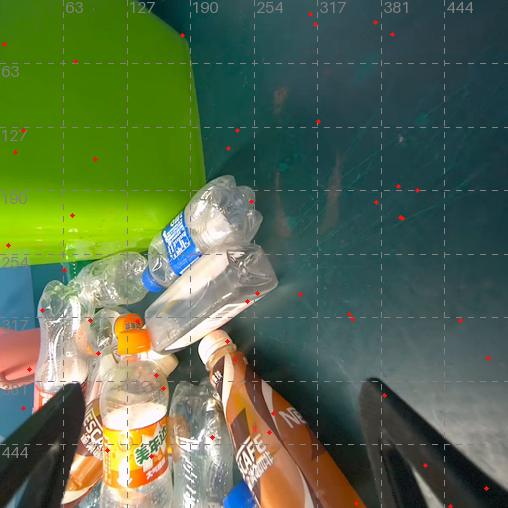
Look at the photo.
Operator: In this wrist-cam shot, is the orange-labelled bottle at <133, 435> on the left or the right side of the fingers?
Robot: Left.
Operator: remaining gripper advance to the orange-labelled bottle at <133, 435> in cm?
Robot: 8.1 cm.
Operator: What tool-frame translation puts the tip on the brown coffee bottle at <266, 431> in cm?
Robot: Right 3.8 cm, down 11.3 cm, forward 5.4 cm.
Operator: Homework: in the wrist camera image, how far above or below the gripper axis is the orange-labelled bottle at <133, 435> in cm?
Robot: Down 16.2 cm.
